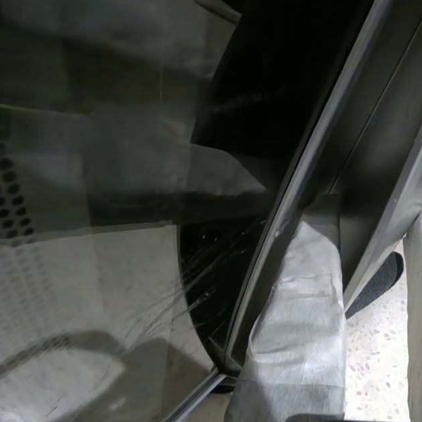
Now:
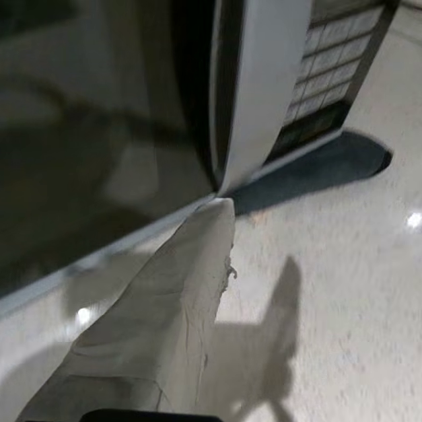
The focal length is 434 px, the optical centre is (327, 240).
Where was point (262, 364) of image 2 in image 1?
out of view
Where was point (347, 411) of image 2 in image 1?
out of view
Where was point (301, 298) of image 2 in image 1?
out of view
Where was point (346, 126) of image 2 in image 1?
hidden
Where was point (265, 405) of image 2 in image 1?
out of view
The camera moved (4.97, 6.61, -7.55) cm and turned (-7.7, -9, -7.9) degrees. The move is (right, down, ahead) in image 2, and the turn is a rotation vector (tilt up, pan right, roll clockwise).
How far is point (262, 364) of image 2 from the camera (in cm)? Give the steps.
In image 1: out of view, so can't triangulate
Depth ≈ 29.5 cm
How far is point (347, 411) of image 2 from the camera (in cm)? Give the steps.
In image 1: out of view, so can't triangulate
Depth ≈ 29.6 cm
